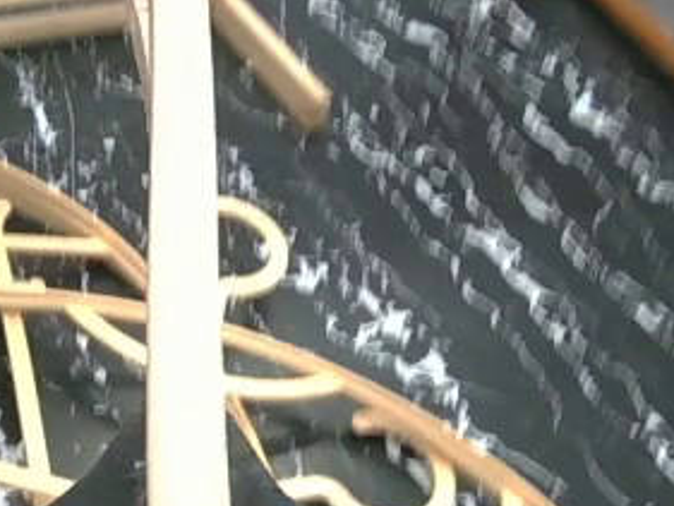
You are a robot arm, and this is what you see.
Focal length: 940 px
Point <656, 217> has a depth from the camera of 25.7 inches.
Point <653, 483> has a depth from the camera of 19.3 inches.
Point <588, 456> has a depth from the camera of 19.3 inches.
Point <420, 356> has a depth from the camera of 20.0 inches.
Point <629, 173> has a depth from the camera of 26.8 inches.
